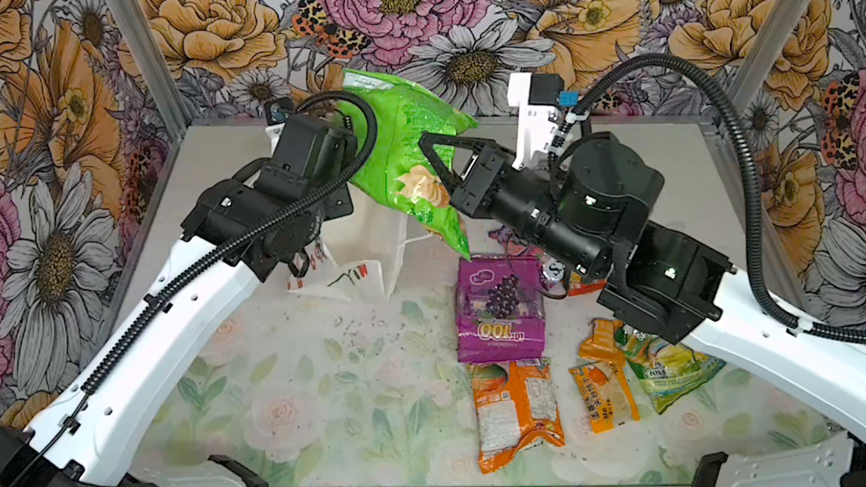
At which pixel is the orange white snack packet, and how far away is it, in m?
(517, 407), 0.812 m
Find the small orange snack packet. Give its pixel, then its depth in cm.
(603, 385), 86.4 cm
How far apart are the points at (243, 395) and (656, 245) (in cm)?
66.2
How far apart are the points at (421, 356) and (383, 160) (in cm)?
43.8
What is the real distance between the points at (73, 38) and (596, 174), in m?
0.85
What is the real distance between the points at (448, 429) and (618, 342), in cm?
30.0
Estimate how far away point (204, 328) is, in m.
0.46
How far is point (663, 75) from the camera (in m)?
1.20
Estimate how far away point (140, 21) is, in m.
1.04
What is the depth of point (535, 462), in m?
0.81
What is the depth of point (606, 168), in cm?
43.1
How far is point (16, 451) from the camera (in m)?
0.39
